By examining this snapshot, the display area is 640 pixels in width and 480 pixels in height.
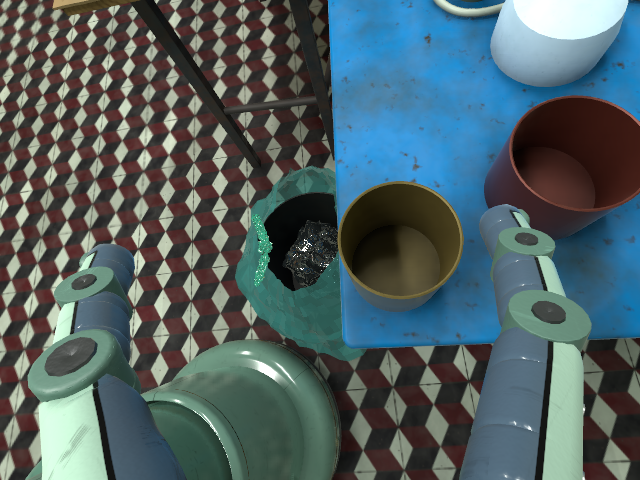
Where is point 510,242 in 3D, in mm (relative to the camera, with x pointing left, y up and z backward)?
(-40, -1, -75)

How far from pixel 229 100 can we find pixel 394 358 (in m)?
1.076

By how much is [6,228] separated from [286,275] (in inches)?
45.13

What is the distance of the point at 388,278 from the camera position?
1.034ft

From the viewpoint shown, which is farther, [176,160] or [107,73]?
[107,73]

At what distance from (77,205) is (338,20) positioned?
4.333 ft

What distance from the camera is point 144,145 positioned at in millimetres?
1367

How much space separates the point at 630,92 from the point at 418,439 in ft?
2.952

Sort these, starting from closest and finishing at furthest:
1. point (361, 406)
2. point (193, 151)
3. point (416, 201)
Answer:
point (416, 201), point (361, 406), point (193, 151)

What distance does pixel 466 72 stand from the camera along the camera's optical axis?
361 millimetres

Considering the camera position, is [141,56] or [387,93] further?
[141,56]

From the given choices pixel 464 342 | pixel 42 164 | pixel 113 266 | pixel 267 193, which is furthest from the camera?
pixel 42 164

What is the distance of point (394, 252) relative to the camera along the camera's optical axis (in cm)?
32.1

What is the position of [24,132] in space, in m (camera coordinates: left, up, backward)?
(1.225, 0.446, -1.494)

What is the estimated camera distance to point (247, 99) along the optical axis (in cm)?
134.5

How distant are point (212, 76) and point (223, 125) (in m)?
0.527

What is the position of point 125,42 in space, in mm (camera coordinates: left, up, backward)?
(831, 844, -1539)

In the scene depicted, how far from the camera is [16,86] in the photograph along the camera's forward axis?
1.579 m

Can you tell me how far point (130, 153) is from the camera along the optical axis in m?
1.368

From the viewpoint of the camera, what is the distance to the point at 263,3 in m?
1.466

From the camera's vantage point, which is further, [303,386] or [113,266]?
[303,386]

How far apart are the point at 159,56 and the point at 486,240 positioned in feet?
5.694

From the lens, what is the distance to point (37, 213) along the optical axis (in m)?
1.364
